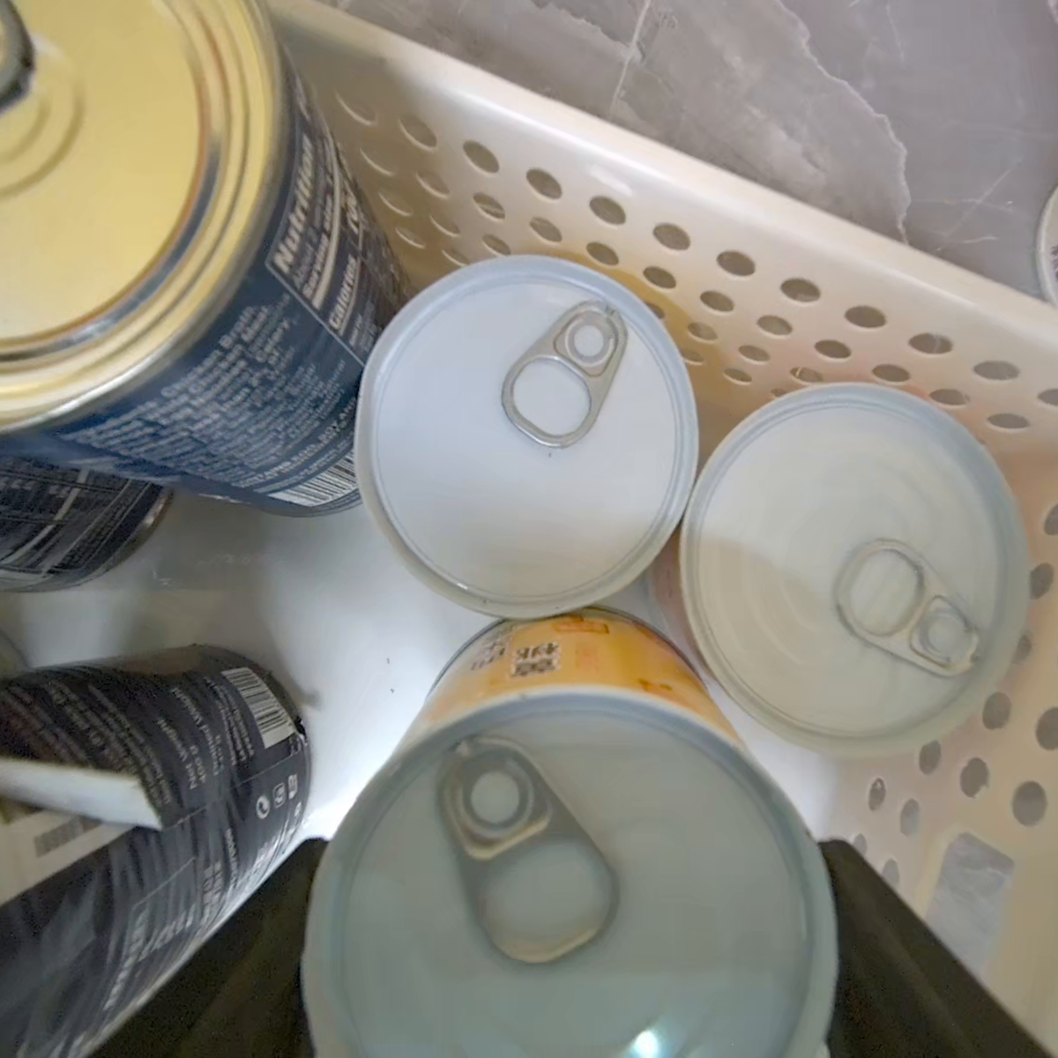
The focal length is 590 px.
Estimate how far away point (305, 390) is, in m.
0.11
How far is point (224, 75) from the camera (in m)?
0.09
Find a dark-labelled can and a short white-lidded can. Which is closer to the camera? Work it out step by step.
Dark-labelled can: pixel (73, 266), depth ≈ 8.6 cm
Short white-lidded can: pixel (525, 398), depth ≈ 13.2 cm
Compare the depths: 8.6 < 13.2
Closer to the camera: dark-labelled can
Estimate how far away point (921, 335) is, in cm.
12.6
